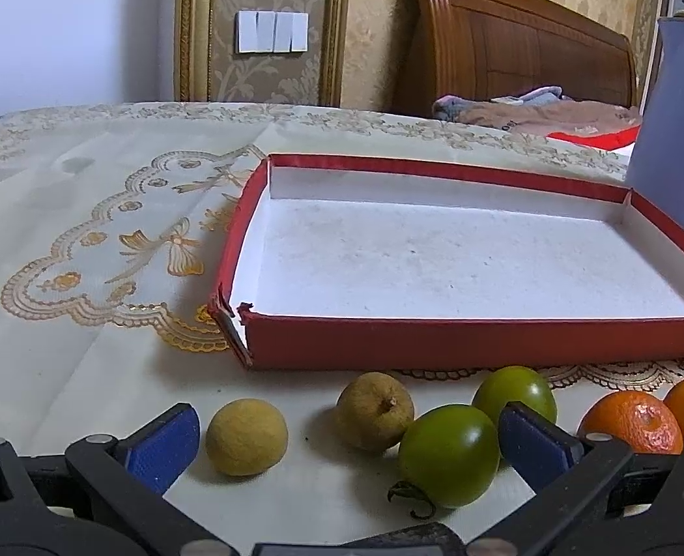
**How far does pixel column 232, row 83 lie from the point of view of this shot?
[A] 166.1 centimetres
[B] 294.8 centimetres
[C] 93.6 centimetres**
C

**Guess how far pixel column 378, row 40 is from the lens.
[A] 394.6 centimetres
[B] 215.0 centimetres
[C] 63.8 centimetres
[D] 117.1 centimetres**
D

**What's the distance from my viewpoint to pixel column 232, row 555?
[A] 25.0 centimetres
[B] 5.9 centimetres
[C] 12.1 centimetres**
B

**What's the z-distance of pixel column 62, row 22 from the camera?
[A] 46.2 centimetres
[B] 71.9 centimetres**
B

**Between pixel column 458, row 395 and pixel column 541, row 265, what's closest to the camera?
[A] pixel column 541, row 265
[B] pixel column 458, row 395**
B

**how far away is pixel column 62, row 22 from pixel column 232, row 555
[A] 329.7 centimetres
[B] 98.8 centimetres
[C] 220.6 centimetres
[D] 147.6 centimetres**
B

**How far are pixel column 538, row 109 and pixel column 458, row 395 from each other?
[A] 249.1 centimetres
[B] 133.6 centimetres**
B

